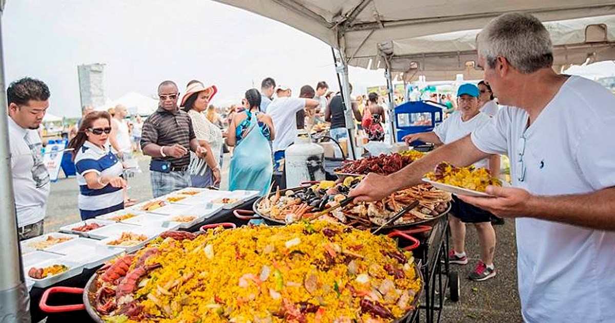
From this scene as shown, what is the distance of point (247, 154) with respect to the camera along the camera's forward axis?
4.50 metres

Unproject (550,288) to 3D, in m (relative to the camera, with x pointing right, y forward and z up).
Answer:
(0.93, 1.51, -0.49)

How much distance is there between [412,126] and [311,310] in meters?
6.00

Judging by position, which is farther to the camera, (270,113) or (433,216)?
(270,113)

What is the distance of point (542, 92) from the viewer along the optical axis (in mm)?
1505

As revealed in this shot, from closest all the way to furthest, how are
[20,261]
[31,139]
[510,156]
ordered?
[20,261] < [510,156] < [31,139]

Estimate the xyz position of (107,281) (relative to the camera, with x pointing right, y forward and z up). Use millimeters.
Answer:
(-695, 1369, -418)

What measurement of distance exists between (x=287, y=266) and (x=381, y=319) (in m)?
0.32

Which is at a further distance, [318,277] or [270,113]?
[270,113]

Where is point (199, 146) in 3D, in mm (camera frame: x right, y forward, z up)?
(-1148, 4168, 160)

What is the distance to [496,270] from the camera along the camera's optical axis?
156 inches

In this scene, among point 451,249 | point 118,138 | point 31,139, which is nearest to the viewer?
point 31,139

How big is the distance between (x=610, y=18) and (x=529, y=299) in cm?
556

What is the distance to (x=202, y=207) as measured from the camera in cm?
262

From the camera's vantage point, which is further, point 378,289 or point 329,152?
point 329,152

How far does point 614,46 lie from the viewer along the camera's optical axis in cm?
619

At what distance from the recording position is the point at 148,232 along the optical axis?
84.7 inches

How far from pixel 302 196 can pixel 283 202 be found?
0.46 ft

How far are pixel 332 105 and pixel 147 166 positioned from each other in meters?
8.83

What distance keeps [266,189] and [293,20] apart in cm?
202

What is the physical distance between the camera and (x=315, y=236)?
140cm

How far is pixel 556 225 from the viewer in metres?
1.46

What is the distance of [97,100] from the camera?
13336 mm
